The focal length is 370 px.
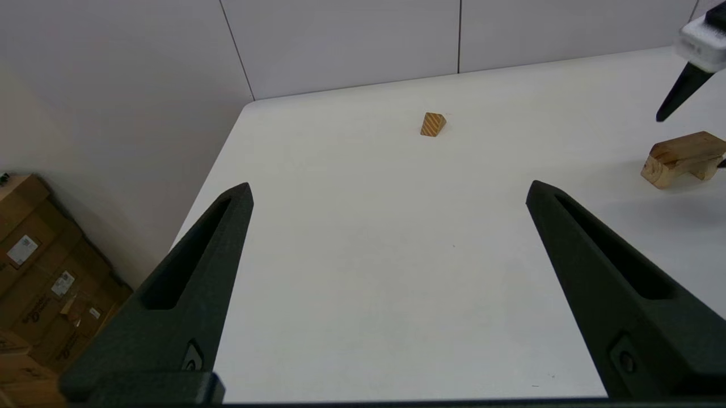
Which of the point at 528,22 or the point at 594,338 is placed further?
the point at 528,22

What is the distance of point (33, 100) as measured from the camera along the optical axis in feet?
2.467

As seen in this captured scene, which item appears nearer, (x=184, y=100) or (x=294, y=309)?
(x=294, y=309)

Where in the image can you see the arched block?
[672,166]

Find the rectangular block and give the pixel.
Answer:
(687, 146)

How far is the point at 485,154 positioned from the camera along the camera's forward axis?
49.2 cm

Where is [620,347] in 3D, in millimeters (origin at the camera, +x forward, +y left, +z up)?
(79, -55, -30)

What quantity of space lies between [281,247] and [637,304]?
0.366 meters

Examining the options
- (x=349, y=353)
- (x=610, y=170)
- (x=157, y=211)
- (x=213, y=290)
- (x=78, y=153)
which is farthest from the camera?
(x=157, y=211)

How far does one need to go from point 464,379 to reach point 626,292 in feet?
0.756

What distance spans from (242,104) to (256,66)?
0.293 ft

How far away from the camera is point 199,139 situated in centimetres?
78.7

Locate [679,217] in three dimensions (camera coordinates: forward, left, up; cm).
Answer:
(36.7, -31.6, -0.9)

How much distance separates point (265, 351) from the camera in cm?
31.4

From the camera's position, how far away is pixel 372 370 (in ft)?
0.955

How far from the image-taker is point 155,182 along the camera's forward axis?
0.865 metres

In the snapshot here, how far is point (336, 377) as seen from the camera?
291 millimetres

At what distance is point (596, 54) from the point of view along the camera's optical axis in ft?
2.234

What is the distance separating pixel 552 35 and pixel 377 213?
0.504 meters
